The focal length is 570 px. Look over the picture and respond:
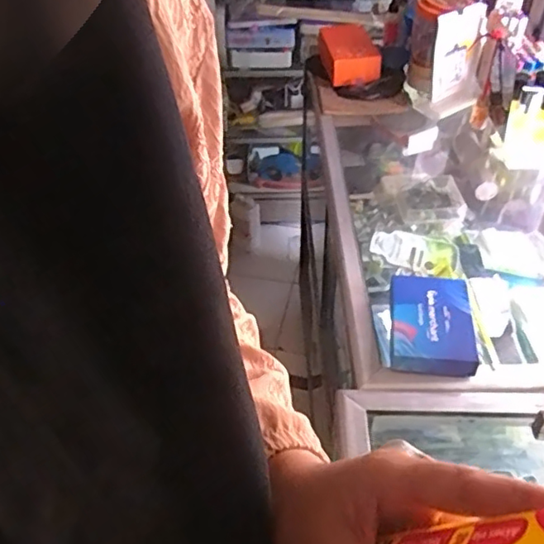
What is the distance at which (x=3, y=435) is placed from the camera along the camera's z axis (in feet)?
0.59

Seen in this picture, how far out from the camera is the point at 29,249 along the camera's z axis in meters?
0.16

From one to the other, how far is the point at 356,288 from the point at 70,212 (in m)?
0.59

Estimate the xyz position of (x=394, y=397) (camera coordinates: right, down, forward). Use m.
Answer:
(0.129, 0.131, 0.599)

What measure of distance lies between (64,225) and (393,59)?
1.21 metres

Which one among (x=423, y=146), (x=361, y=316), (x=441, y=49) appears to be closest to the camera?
(x=361, y=316)

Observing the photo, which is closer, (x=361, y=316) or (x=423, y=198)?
(x=361, y=316)

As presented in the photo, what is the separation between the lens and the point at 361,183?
1154 millimetres

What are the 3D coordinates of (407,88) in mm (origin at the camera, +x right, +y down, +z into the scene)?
(278, -377, 1177)

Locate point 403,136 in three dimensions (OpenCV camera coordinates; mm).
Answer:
(264, -274, 1153)

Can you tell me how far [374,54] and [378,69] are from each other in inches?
1.18

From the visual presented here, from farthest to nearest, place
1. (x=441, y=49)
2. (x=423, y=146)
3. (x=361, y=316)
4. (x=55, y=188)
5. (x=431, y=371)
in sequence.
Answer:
(x=423, y=146) → (x=441, y=49) → (x=361, y=316) → (x=431, y=371) → (x=55, y=188)

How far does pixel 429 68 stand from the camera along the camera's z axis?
1.06 m

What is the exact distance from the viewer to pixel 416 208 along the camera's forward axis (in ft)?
3.44

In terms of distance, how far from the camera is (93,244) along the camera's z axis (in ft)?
0.55

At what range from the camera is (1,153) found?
0.14 m

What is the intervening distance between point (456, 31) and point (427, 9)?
7.7 cm

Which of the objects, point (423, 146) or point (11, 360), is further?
point (423, 146)

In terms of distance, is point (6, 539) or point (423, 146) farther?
point (423, 146)

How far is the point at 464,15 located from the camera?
101.6cm

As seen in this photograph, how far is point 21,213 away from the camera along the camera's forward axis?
15.6cm

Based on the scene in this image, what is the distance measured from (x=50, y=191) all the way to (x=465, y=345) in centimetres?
55.0

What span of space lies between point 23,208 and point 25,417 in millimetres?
70
